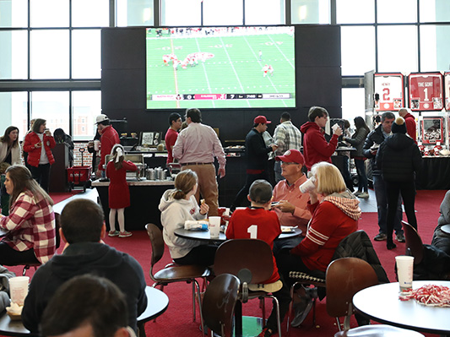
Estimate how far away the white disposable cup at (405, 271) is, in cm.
268.2
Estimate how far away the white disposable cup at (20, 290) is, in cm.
253.1
